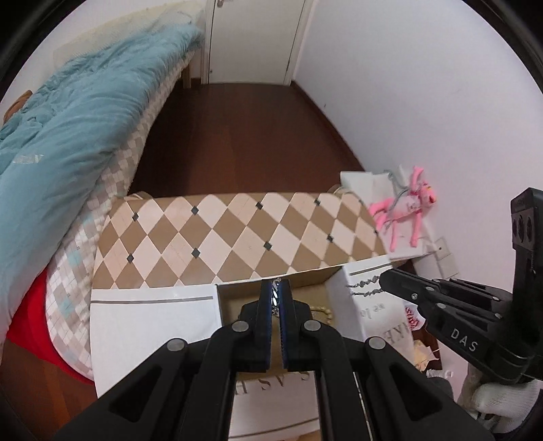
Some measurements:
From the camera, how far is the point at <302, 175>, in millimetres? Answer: The point at <302, 175> sits about 1116 millimetres away.
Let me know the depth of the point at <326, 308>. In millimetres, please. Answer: Roughly 304 millimetres.
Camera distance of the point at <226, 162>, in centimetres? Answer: Depth: 106.0 centimetres.
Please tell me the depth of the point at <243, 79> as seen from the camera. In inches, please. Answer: Looks like 66.0 inches.
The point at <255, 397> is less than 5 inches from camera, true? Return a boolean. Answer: False
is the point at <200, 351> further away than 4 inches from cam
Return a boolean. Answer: False
